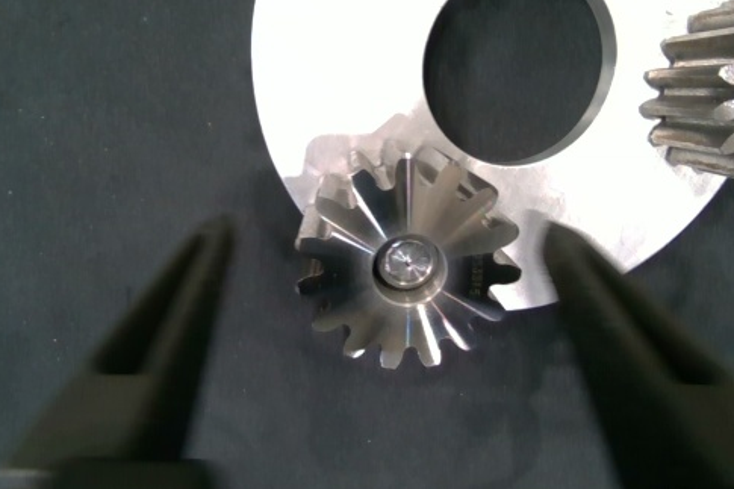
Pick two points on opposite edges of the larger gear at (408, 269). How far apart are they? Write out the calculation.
Physical span ≈ 4.4 cm
Opposite edges: (401, 159), (414, 348)
Span in pixels = sqrt((414 - 401)^2 + (348 - 159)^2) = 189 px
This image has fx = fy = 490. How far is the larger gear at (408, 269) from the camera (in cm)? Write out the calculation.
Distance from the camera = focal length * physical span / span in pixels = 490 * 4.4 / 189 = 11.4 cm
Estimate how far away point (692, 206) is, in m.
0.15
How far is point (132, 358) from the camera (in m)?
0.08
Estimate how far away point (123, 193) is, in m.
0.15
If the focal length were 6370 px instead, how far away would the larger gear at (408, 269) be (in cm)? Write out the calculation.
Distance from the camera = focal length * physical span / span in pixels = 6370 * 4.4 / 189 = 148.3 cm
